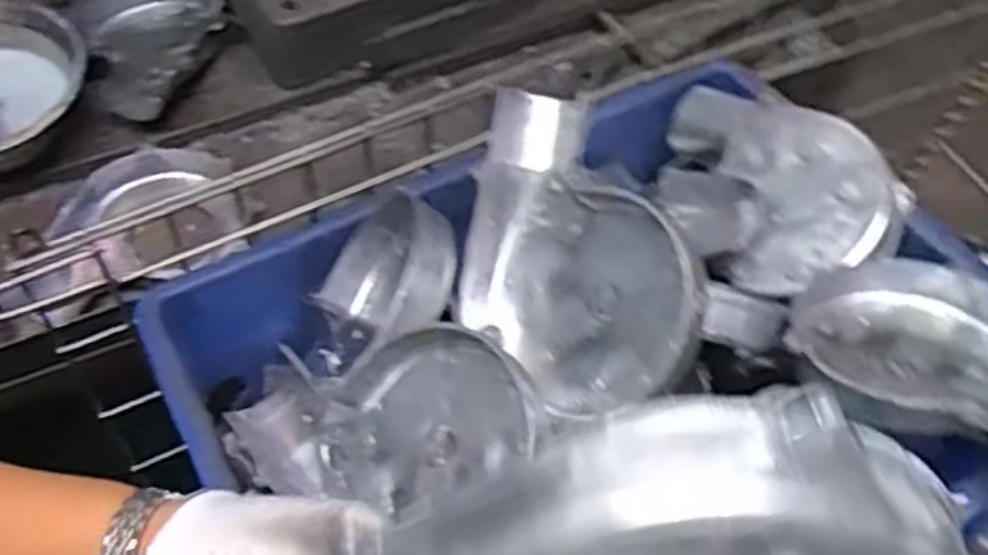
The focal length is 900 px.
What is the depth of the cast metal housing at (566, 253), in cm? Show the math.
Opposite edges: (574, 99), (574, 419)
Actual size ≈ 19.6 cm
Apparent size = 419 - 99 = 320 px
Distance from the camera = focal length · actual size / apparent size = 900 · 19.6 / 320 = 55.1 cm
